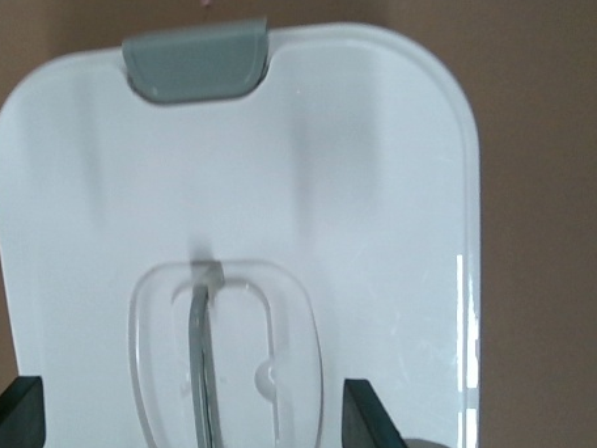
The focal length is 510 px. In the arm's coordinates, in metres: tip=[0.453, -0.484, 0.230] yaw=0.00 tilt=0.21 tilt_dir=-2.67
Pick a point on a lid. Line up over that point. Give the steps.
Lid: pixel (219, 260)
Where the gripper would land: (237, 309)
Gap right in the picture ≈ -0.007 m
Gap up in the picture ≈ 0.025 m
Picture right, in the arm's axes = (cos(yaw), sin(yaw)) = (cos(0.00), sin(0.00)) = (1.000, 0.000)
Picture up, in the arm's axes = (-sin(yaw), cos(yaw)) = (0.000, 1.000)
Move = gap right × picture right + gap up × picture up = -0.007 × (1.000, 0.000) + 0.025 × (0.000, 1.000) = (-0.007, 0.025) m
New position = tip + move = (0.453, -0.484) + (-0.007, 0.025) = (0.446, -0.459) m
Distance to move = √((-0.007)² + 0.025²) = 0.026 m
Lined up before moving (within 0.02 m)? 0.026 ≥ 0.02, so no
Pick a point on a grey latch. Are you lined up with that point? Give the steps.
Grey latch: pixel (204, 63)
Where the gripper would land: (237, 309)
Gap right in the picture ≈ -0.010 m
Gap up in the picture ≈ 0.115 m
Picture right, in the arm's axes = (cos(yaw), sin(yaw)) = (cos(0.00), sin(0.00)) = (1.000, 0.000)
Picture up, in the arm's axes = (-sin(yaw), cos(yaw)) = (0.000, 1.000)
Move = gap right × picture right + gap up × picture up = -0.010 × (1.000, 0.000) + 0.115 × (0.000, 1.000) = (-0.010, 0.115) m
New position = tip + move = (0.453, -0.484) + (-0.010, 0.115) = (0.443, -0.369) m
Distance to move = √((-0.010)² + 0.115²) = 0.115 m
Lined up (within 0.02 m)? 0.115 ≥ 0.02, so no
